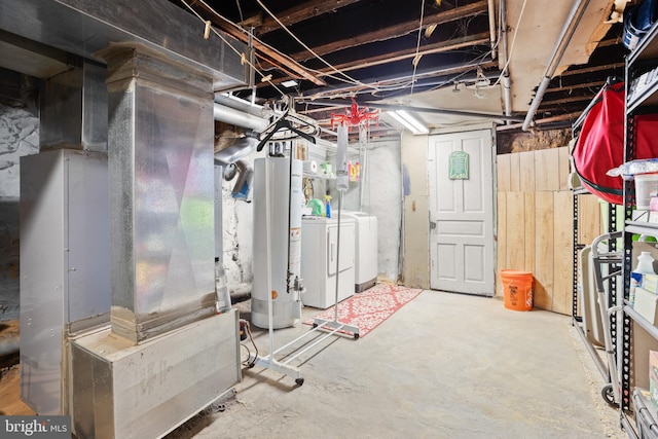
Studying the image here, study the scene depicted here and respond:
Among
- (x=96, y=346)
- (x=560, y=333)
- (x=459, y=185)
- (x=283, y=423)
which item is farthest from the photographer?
(x=459, y=185)

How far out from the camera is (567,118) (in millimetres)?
3910

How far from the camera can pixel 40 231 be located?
181 cm

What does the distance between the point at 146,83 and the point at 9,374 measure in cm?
228

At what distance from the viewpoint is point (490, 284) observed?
441 cm

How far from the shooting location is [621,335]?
5.53 feet

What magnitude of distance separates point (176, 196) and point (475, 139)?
4.13 metres

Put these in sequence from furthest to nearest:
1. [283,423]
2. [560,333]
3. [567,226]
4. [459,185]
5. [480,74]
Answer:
[459,185] > [567,226] > [560,333] > [480,74] > [283,423]

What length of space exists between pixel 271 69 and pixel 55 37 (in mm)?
1562

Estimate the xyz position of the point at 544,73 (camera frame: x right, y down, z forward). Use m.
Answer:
(1.62, -1.10, 2.39)

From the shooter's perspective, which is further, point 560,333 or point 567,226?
point 567,226

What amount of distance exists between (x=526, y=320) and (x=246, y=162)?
357 centimetres

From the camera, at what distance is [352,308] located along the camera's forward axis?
12.9 feet

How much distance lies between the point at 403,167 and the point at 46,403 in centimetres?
461

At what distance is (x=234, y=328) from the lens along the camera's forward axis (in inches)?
79.6

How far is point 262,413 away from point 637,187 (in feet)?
7.66

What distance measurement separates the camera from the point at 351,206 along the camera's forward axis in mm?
5801

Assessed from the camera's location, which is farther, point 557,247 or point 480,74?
point 557,247

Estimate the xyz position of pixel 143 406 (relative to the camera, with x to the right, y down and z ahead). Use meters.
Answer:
(-0.89, 0.90, 1.53)

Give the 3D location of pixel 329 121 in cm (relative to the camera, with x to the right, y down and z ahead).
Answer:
(1, -131, 427)

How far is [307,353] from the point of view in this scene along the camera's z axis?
2.75 meters

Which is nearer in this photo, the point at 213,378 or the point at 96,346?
the point at 96,346

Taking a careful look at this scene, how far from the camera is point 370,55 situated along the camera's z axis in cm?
256
